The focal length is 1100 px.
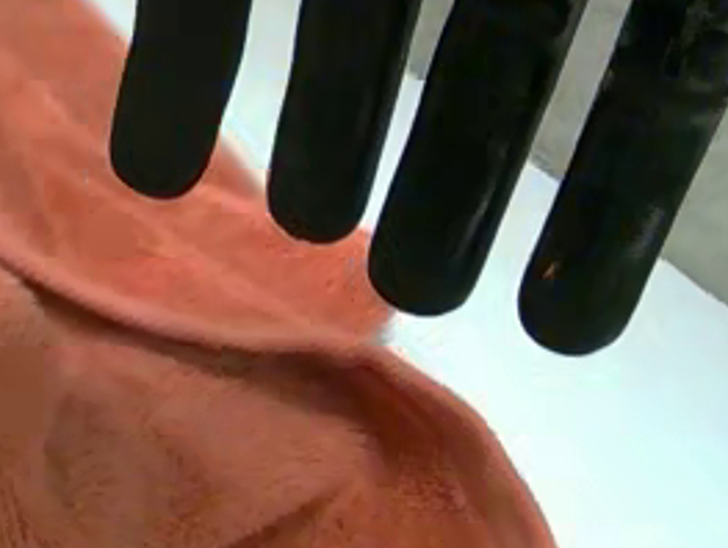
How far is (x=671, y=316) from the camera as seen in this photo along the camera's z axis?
0.56m

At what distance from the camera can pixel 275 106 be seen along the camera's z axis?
0.50 m

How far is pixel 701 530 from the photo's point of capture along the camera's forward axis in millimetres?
391

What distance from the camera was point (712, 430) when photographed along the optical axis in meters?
0.47

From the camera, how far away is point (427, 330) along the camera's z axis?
1.318 ft

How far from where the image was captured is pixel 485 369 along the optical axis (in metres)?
0.40
